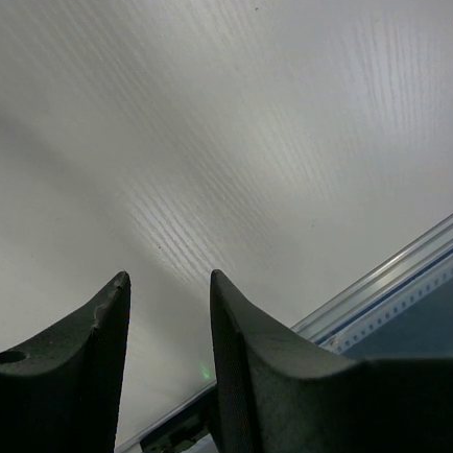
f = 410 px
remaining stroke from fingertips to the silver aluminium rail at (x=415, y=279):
0.15 meters.
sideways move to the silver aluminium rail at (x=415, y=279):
Right: 0.26 meters.
